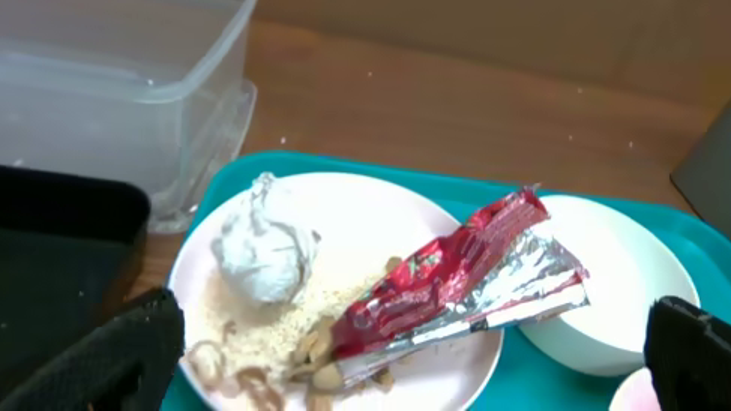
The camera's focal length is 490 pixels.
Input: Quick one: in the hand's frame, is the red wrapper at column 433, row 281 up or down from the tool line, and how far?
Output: down by 9.4 cm
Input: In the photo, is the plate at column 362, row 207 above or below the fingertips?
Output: above
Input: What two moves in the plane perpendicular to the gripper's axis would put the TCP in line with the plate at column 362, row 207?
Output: left by 3.8 cm and down by 11.9 cm
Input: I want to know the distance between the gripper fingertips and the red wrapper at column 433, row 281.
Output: approx. 14.8 cm
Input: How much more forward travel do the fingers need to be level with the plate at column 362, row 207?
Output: approx. 21.6 cm
